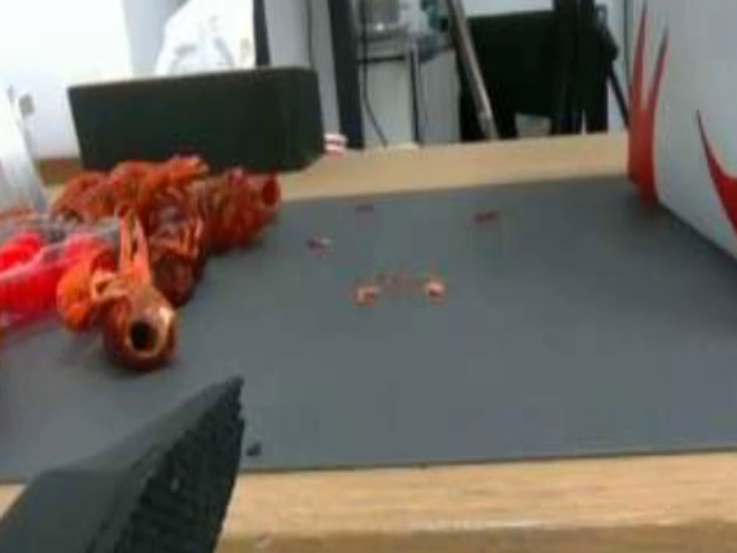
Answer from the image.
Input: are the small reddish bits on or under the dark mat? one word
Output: on
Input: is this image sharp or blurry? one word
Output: blurry
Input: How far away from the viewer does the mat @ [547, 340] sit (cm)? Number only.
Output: 30.0
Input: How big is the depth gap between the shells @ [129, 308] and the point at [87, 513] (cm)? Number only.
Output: 24.2
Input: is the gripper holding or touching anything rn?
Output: nothing visible
